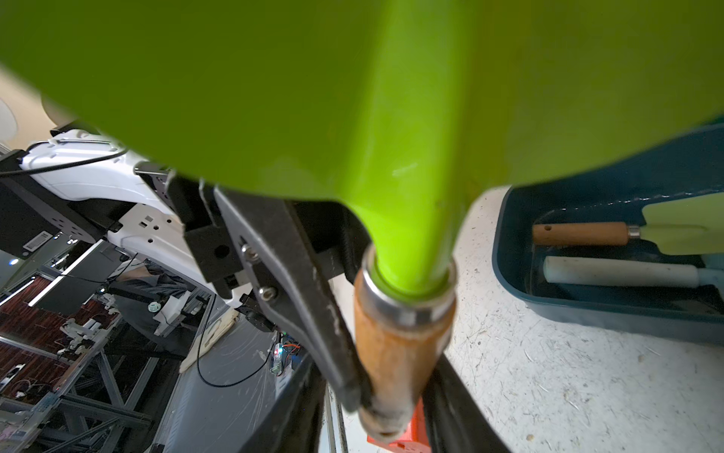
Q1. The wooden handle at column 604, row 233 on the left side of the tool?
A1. No.

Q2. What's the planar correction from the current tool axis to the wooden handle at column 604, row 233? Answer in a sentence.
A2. It's 23.3 cm to the right and 3.4 cm down in the gripper's frame.

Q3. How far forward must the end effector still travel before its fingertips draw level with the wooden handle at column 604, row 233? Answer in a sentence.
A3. Along where the gripper points, the separation between its tips and the wooden handle at column 604, row 233 is 15.8 cm.

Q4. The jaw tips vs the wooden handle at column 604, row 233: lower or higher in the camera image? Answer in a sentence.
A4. In the camera image, the jaw tips appear lower than the wooden handle at column 604, row 233.

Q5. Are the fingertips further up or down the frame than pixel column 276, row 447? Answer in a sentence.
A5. The fingertips are further up in the frame.

